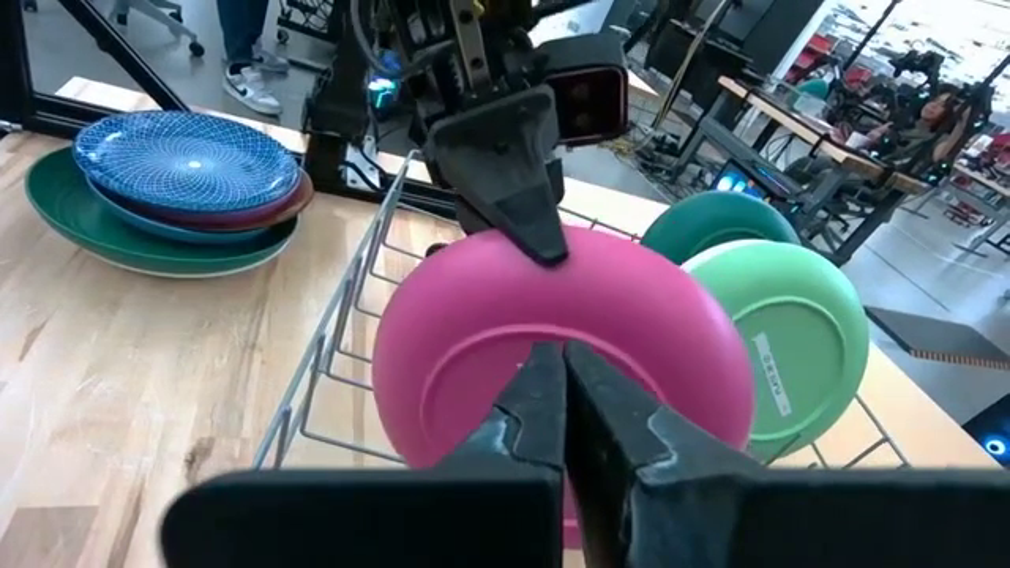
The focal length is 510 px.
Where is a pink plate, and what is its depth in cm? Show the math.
Pixel: (478, 305)
Edge pixels: (374, 354), (735, 332)
Span in pixels = sqrt((735 - 374)^2 + (354 - 332)^2) = 362 px
True span: about 16.4 cm
Distance = focal length * true span / span in pixels = 510 * 16.4 / 362 = 23.1 cm
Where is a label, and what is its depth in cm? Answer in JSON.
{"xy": [766, 357], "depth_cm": 51.2}
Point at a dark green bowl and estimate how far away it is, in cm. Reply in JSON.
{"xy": [68, 205], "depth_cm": 51.0}
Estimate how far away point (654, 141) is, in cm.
427.9
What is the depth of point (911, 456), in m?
0.811
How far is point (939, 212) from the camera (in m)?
4.756
